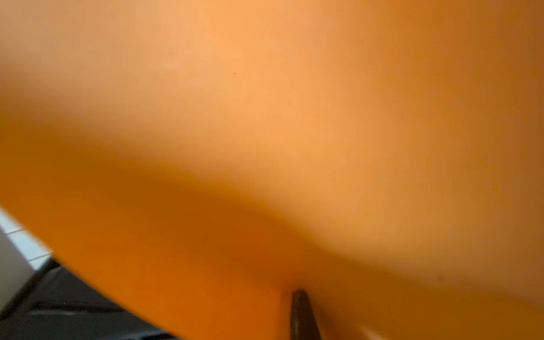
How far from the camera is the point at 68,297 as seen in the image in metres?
0.104

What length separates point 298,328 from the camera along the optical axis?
0.257 feet

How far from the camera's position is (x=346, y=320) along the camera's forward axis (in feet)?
0.294

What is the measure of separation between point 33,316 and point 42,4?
8.9 cm

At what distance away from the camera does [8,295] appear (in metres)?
0.119

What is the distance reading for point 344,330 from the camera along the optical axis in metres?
0.090

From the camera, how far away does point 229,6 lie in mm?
53

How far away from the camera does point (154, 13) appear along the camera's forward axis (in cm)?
5.6

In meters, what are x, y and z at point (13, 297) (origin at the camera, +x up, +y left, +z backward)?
(-0.045, 0.098, -0.119)

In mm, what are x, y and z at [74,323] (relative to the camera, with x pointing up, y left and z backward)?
(-45, 61, -97)

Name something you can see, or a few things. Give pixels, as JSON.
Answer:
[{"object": "paper", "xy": [256, 75]}]

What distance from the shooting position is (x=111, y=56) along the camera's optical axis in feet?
0.202
